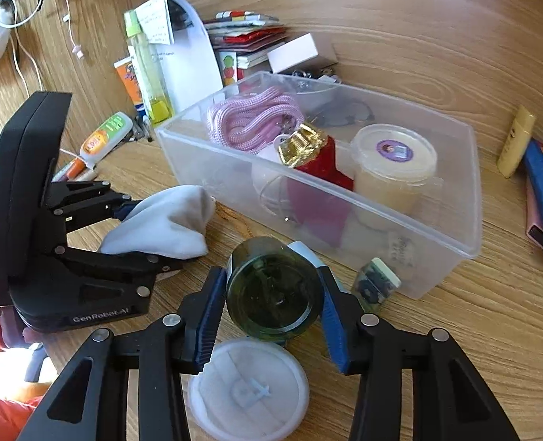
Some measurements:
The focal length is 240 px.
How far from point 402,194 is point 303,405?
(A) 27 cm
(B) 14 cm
B
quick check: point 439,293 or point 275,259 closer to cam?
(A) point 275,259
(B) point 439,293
A
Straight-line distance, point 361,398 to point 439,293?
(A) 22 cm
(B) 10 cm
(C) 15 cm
C
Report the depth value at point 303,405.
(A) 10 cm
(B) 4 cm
A
